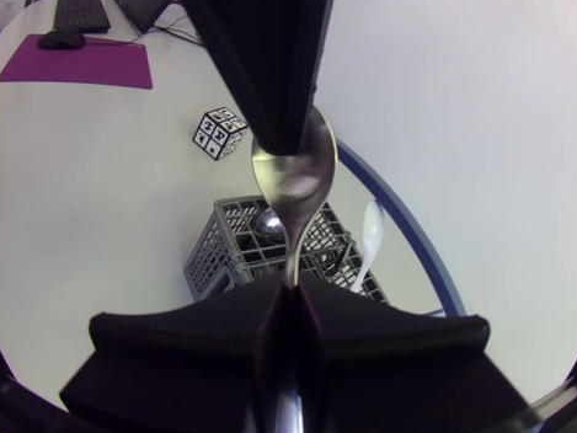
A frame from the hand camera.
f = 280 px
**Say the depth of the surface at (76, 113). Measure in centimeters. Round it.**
approx. 33 cm

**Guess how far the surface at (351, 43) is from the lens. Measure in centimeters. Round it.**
approx. 75 cm

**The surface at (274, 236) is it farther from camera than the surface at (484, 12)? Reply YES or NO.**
NO

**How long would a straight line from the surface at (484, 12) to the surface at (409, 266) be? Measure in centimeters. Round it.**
approx. 70 cm

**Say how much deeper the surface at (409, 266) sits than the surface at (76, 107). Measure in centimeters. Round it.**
approx. 26 cm

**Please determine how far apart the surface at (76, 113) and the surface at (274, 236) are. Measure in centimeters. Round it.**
approx. 39 cm

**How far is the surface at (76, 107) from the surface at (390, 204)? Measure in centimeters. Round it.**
approx. 48 cm

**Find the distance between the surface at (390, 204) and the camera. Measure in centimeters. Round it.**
approx. 19 cm

